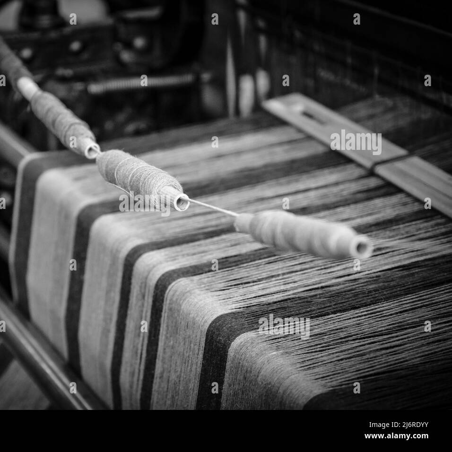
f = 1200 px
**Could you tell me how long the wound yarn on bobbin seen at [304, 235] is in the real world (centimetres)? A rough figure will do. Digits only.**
10

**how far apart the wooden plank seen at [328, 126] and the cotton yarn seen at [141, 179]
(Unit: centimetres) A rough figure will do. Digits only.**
39

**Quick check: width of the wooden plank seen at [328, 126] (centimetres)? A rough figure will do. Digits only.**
3

